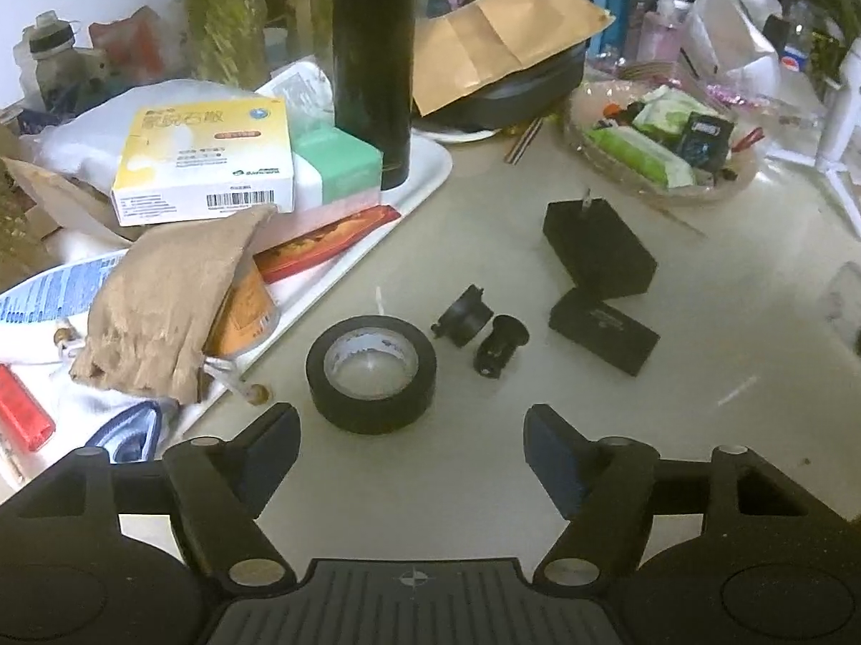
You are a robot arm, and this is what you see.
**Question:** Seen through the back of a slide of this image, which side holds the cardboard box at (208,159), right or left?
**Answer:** Right.

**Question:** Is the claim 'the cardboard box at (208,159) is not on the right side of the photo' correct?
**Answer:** Yes.

